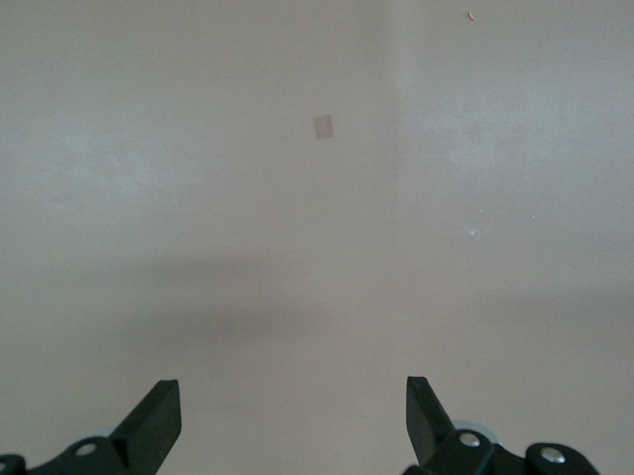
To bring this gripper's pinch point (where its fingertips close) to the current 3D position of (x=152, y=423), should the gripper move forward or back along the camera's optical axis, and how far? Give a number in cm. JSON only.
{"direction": "back", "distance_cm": 3.9}

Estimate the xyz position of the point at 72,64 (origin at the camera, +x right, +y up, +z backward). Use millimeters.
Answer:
(-335, 240, -515)

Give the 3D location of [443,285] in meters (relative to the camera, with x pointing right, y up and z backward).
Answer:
(0.169, -0.060, -0.525)

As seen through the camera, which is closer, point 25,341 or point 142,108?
point 142,108

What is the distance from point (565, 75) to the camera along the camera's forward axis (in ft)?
1.58

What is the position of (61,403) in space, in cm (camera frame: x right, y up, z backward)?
(-39.4, -24.6, -58.0)

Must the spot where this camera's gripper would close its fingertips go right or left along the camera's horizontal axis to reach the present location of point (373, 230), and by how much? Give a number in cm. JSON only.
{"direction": "right", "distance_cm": 8.3}

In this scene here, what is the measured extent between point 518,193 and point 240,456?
0.55m

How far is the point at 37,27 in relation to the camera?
20.14 inches

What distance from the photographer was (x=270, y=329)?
54.7 centimetres

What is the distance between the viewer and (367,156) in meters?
0.51

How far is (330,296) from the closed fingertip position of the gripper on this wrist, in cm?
37.3

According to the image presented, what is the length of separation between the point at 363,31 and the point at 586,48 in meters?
0.28

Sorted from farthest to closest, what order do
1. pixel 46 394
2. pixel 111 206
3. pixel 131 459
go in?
pixel 46 394, pixel 111 206, pixel 131 459

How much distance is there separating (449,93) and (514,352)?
363 mm

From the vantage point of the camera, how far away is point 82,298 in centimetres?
55.8

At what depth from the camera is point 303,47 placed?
0.50m

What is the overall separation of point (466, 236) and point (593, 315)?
0.21m

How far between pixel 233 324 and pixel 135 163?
0.26m

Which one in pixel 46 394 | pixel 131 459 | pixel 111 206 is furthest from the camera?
pixel 46 394

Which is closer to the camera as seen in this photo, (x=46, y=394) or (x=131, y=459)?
(x=131, y=459)

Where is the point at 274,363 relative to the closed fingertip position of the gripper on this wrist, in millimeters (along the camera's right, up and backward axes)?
(-55, -114, -390)

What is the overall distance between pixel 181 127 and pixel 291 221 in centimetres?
19.6

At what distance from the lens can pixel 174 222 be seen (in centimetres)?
53.6

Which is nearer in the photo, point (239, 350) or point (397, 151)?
point (397, 151)

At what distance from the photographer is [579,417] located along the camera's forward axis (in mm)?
536

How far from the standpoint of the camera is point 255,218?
0.53 meters
